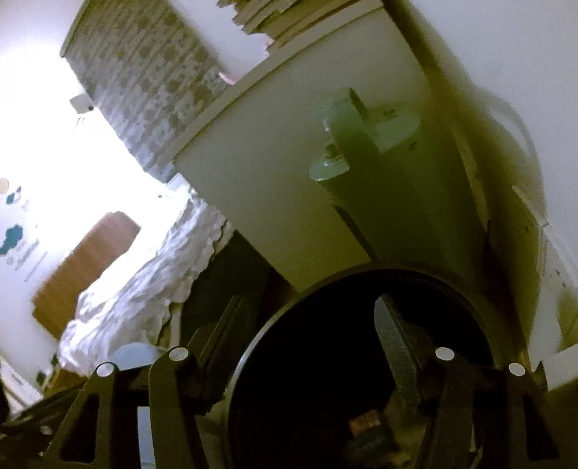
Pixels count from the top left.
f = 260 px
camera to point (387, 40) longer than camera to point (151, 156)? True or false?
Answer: false
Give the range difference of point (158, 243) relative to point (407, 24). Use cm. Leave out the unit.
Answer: 148.9
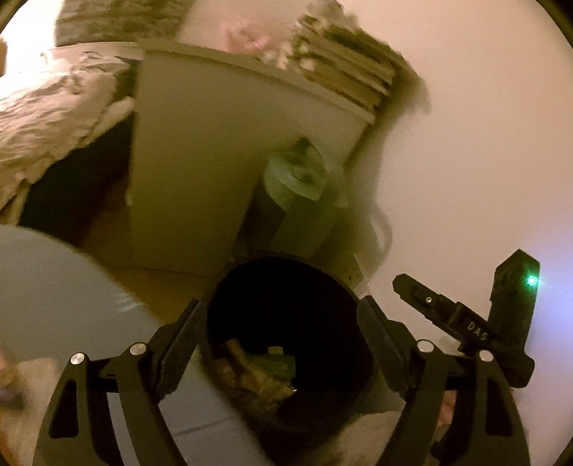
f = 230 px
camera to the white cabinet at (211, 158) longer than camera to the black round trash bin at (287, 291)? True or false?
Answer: true
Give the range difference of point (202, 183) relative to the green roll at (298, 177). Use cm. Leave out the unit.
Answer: 13.6
